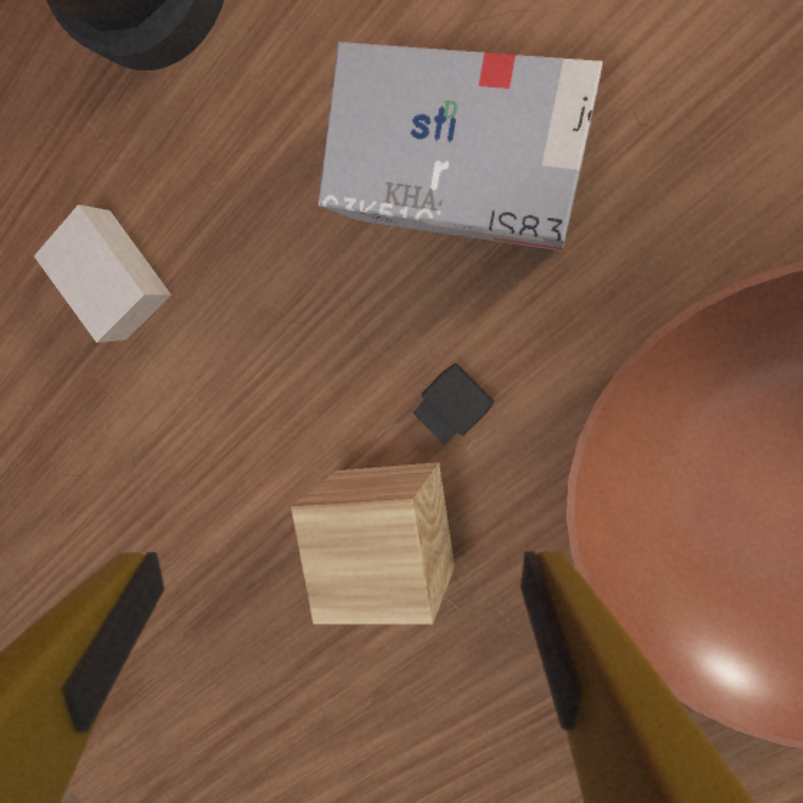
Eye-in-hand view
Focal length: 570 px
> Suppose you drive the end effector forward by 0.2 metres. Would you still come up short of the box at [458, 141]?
no
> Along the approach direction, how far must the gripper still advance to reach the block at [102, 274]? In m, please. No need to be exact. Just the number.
0.19
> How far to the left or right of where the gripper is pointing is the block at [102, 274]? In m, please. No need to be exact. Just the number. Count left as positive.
0.13
